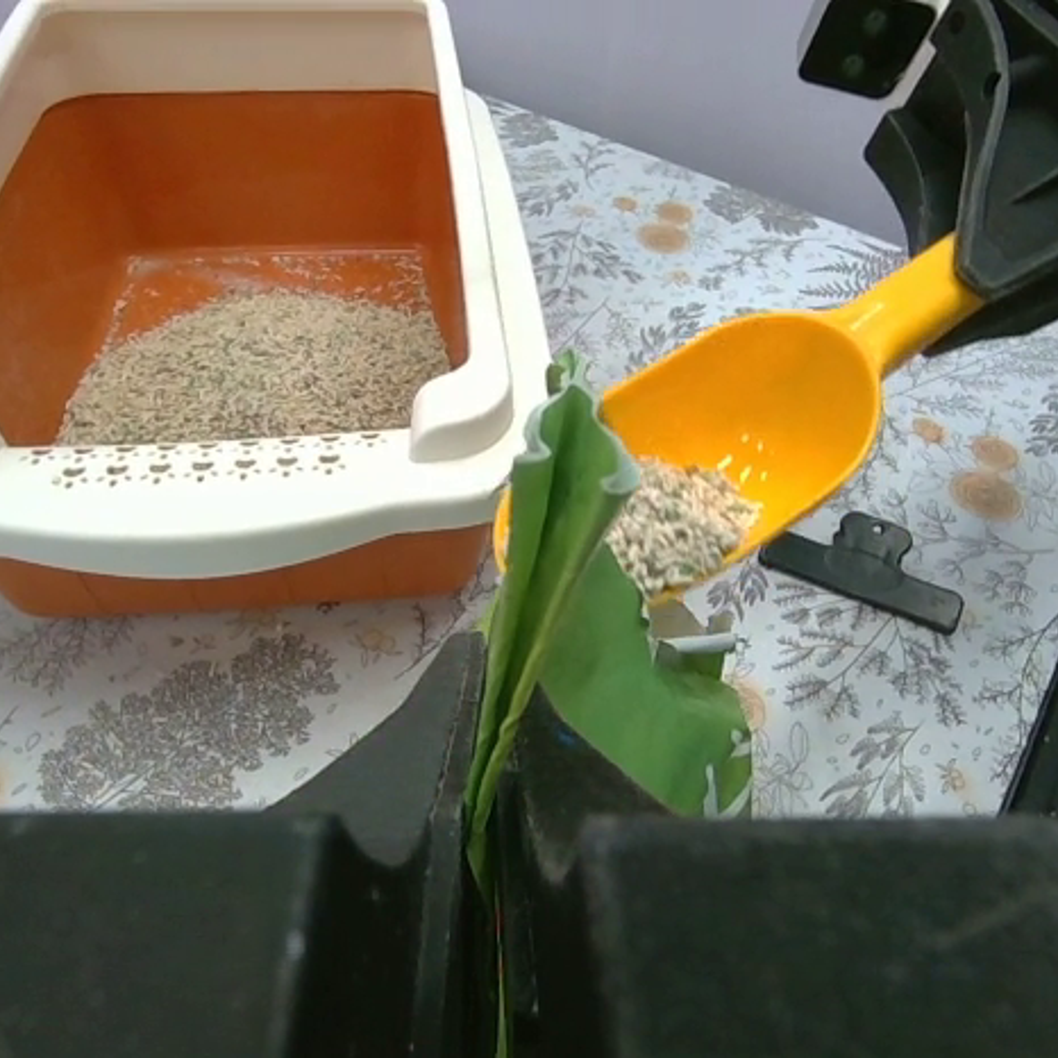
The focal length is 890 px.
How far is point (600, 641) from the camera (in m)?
0.171
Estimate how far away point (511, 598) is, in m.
0.093
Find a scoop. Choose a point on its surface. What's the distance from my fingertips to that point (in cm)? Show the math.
Where the fingertips would meet: pixel (487, 661), depth ~ 14.9 cm
Scoop: pixel (768, 398), depth ~ 25.7 cm
Forward = object depth - fingertip depth = 25.7 - 14.9 = 10.8 cm
Right of the fingertips ~ 8.0 cm
Down from the fingertips ~ -6.3 cm
Distance = sqrt(forward**2 + right**2 + down**2) = sqrt(10.8**2 + 8.0**2 + (-6.3)**2) = 14.8 cm
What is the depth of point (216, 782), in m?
0.373
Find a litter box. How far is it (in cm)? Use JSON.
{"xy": [173, 137], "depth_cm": 56.7}
